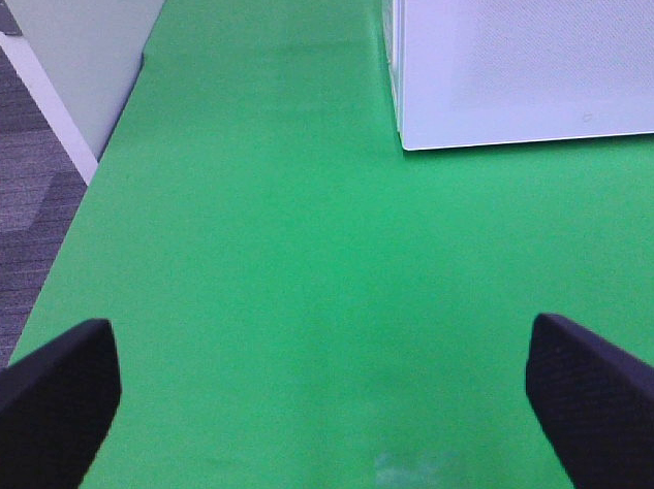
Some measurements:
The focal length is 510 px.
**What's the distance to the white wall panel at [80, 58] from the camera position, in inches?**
approximately 22.3 in

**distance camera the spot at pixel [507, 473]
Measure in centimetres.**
approximately 34.1 cm

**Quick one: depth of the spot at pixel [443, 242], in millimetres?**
approximately 463 mm

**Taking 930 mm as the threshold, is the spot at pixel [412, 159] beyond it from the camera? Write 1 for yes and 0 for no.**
0

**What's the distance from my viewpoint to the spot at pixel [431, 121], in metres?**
approximately 0.498 m

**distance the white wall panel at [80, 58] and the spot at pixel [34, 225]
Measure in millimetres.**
approximately 1142 mm

